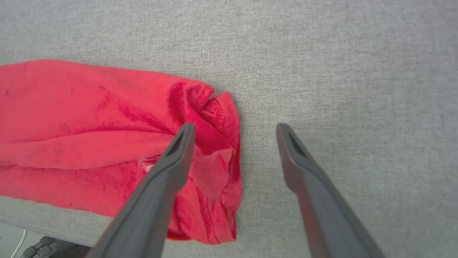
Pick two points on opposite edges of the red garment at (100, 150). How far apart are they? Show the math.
Physical size ~ 12.4 cm
Endpoints: (93, 212), (111, 67)
Size in the image = sqrt((111 - 93)**2 + (212 - 67)**2) = 146 px
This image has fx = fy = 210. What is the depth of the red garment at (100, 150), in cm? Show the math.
Distance = focal length * physical size / size in the image = 210 * 12.4 / 146 = 17.8 cm
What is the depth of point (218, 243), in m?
0.150
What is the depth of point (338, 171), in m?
0.142
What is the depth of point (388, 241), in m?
0.132
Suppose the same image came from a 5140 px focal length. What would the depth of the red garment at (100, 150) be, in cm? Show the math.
Distance = focal length * physical size / size in the image = 5140 * 12.4 / 146 = 436.5 cm
